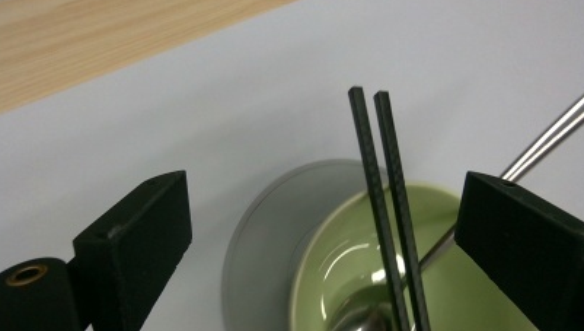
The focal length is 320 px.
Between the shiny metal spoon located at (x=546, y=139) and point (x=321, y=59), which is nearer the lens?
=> the shiny metal spoon located at (x=546, y=139)
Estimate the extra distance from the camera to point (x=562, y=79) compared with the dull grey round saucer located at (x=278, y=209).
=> 90 mm
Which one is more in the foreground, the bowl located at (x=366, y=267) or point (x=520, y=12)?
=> the bowl located at (x=366, y=267)
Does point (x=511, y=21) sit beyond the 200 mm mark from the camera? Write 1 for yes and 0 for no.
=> 1
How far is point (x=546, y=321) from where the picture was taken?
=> 66 mm
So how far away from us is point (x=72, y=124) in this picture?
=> 195 mm
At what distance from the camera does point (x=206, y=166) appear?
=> 204 mm
